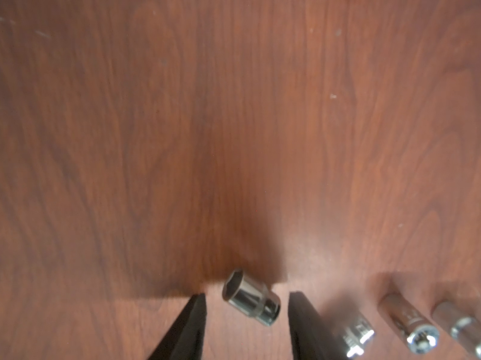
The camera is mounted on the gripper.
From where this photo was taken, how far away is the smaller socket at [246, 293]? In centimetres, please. 9.0 cm
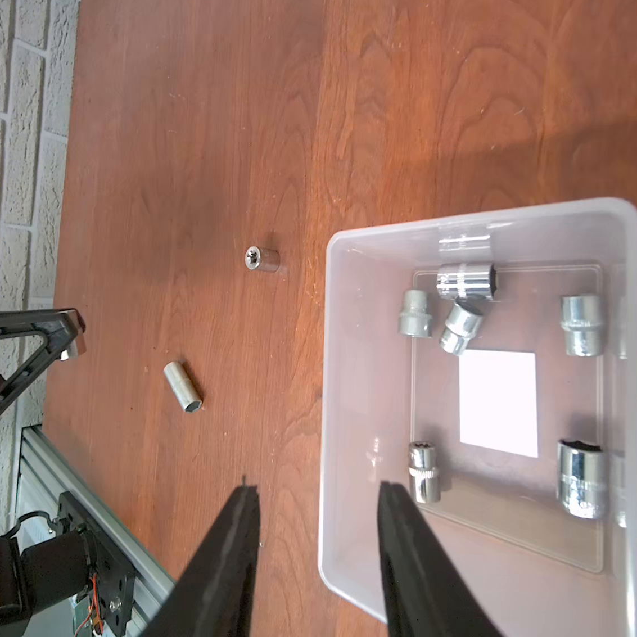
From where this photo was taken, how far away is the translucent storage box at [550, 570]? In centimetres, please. 17.0 cm
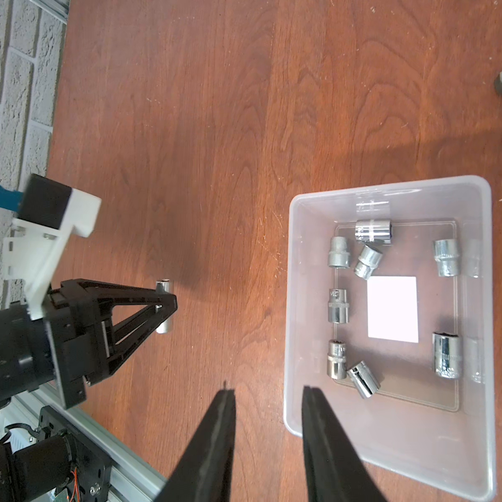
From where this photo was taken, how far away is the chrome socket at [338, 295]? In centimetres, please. 23.3 cm
